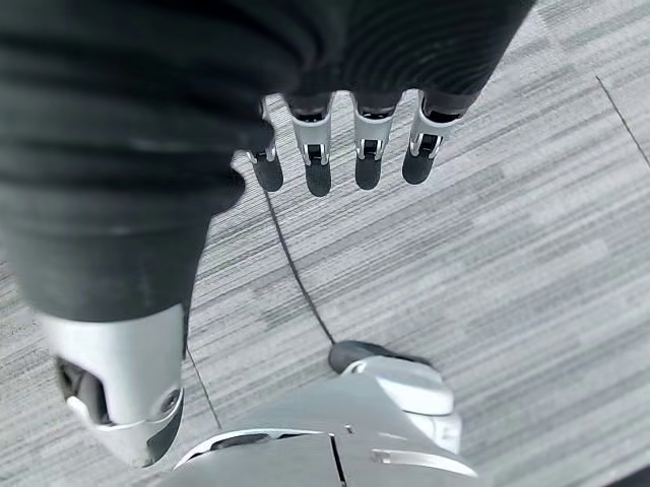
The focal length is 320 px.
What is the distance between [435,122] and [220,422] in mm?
622

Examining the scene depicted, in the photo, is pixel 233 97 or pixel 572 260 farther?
pixel 572 260

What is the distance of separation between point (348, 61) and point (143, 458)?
0.389 ft

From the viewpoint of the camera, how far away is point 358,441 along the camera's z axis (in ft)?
0.667

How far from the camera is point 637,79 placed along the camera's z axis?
575 mm

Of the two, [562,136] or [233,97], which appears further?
[562,136]

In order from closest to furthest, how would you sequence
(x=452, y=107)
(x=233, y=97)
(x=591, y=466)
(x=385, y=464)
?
(x=233, y=97), (x=452, y=107), (x=385, y=464), (x=591, y=466)

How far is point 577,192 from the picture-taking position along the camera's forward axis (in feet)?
1.860

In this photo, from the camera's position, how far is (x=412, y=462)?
182 millimetres

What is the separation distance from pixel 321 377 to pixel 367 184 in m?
0.465

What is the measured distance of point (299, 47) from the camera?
0.200ft

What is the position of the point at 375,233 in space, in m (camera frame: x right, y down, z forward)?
(0.124, -0.044, 0.588)

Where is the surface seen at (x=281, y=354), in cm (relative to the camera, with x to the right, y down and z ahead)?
(-4.8, 17.8, 58.8)

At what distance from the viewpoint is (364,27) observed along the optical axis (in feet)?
0.212

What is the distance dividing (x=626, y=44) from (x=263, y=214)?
756 millimetres

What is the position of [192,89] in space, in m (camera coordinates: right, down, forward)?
(-0.018, -0.027, 0.051)

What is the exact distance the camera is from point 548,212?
56.8 cm

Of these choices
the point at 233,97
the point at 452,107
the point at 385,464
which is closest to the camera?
the point at 233,97

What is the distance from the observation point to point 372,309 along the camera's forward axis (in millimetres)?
578

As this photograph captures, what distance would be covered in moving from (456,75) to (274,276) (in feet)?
1.744

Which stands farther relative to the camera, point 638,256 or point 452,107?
point 638,256

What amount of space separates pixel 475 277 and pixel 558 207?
192mm

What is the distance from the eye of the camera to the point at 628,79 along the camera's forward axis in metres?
0.576
